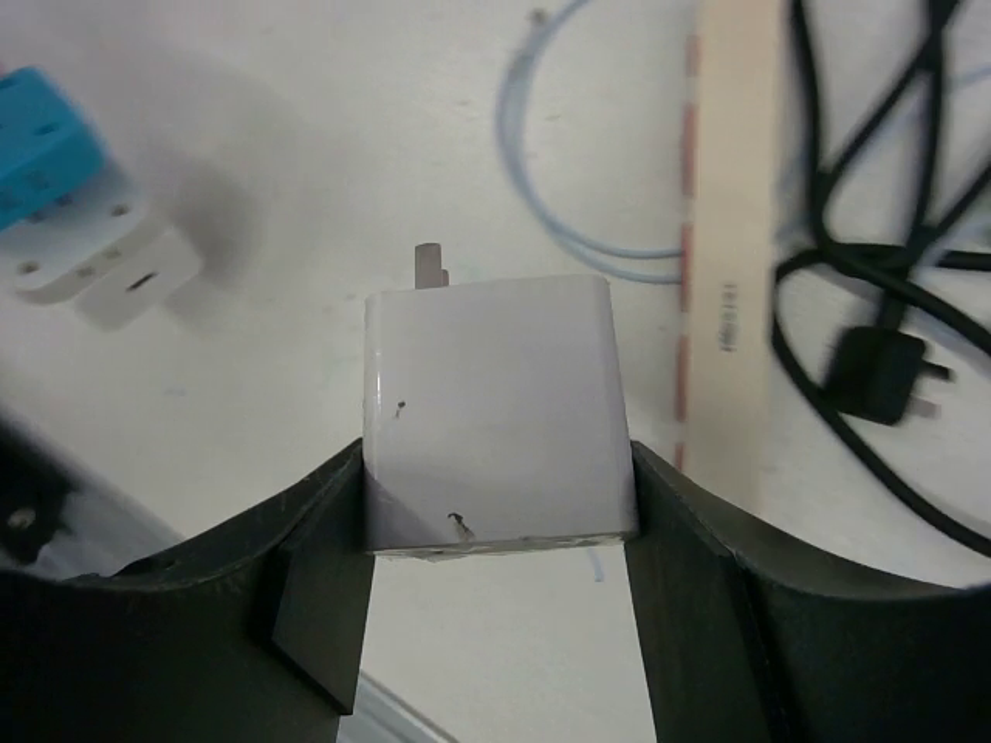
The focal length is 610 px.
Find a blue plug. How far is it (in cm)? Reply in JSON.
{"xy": [50, 150], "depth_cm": 20.1}
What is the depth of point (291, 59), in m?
0.309
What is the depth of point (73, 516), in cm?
39.3
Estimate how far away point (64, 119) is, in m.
0.206
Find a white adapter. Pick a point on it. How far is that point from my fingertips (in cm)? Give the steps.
Where the fingertips would meet: pixel (502, 454), depth ~ 14.9 cm
White adapter: pixel (497, 440), depth ~ 12.0 cm
Ahead = object depth - fingertip depth = 12.0 - 14.9 = -2.9 cm
Right of the fingertips ~ -0.1 cm
Down from the fingertips ~ -0.6 cm
Total distance = sqrt(ahead**2 + right**2 + down**2) = sqrt((-2.9)**2 + (-0.1)**2 + (-0.6)**2) = 3.0 cm
